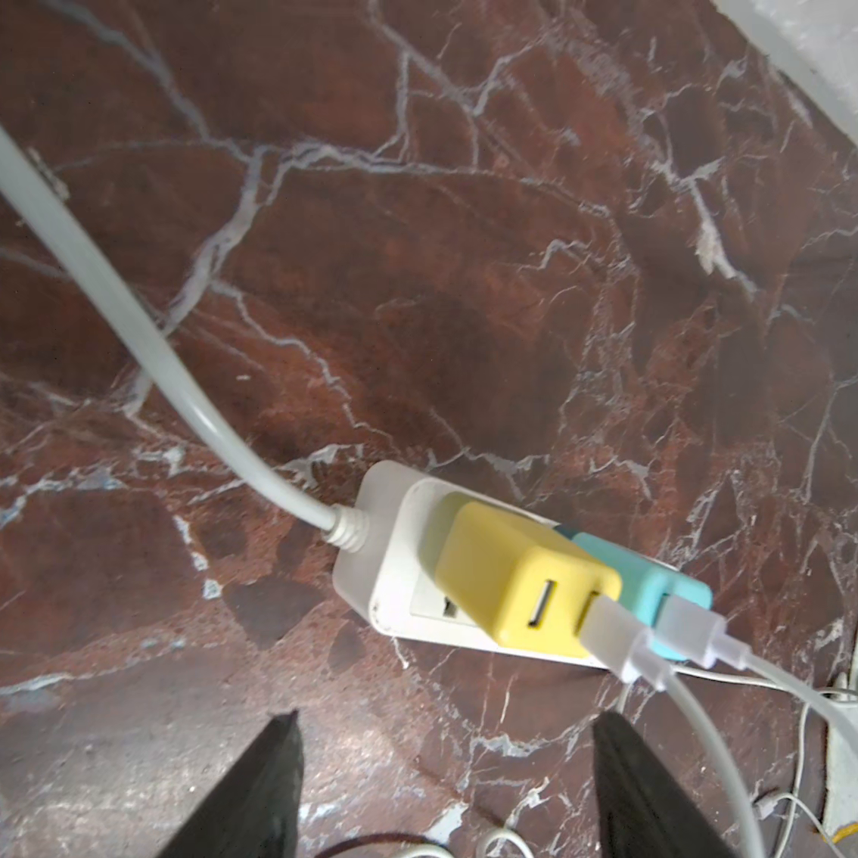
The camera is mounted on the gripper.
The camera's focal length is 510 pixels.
Are the gripper and the yellow charger at column 518, row 582 aligned to within 3.1 cm?
=> yes
Please estimate how far the yellow charger at column 518, row 582 lies ahead of the gripper tips along its pointing axis.
=> 3.5 cm
